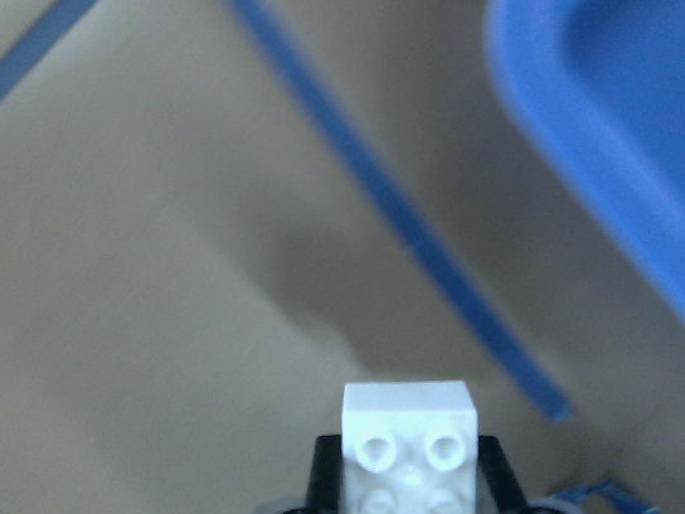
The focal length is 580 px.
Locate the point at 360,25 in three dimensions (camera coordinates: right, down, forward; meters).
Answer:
(0.006, -0.076, 0.193)

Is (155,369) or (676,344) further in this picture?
(155,369)

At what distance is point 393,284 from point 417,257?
0.50 inches

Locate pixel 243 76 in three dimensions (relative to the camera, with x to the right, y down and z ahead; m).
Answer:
(-0.034, -0.062, 0.203)

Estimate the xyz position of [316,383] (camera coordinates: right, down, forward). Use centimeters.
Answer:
(-0.9, 4.7, 21.6)

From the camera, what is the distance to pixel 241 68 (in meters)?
0.203

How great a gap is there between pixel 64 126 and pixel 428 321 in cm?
14.9

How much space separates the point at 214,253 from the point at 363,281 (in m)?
0.055

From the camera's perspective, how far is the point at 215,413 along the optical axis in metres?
0.223

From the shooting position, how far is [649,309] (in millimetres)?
194

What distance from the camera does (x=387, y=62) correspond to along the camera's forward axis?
0.633 ft

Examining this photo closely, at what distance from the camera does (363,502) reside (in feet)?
0.455

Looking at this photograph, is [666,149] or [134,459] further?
[134,459]

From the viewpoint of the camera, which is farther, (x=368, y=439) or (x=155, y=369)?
(x=155, y=369)

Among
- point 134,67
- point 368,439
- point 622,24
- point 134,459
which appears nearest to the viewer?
point 368,439

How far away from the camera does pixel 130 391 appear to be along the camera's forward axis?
226mm

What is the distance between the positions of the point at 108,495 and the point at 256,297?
0.101 metres

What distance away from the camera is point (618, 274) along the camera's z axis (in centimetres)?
19.4

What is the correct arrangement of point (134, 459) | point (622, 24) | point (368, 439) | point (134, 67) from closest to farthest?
point (368, 439), point (622, 24), point (134, 67), point (134, 459)

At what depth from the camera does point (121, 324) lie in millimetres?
223

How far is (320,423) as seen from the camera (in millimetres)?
218

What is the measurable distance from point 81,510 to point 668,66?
0.885 feet

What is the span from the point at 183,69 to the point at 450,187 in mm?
102
